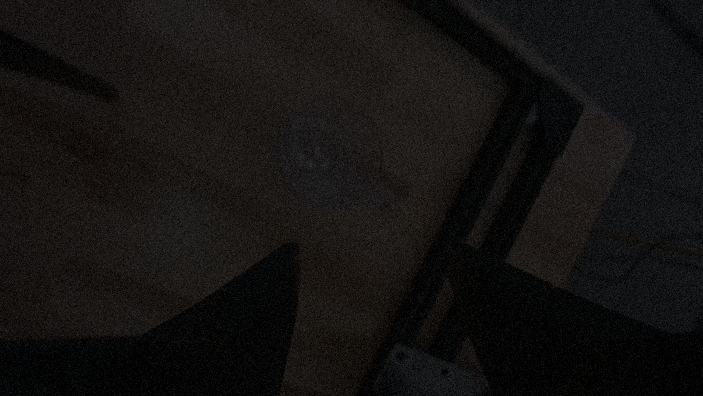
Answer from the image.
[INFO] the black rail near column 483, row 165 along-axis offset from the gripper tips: 25 centimeters
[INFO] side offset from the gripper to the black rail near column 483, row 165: Right: 12 centimeters
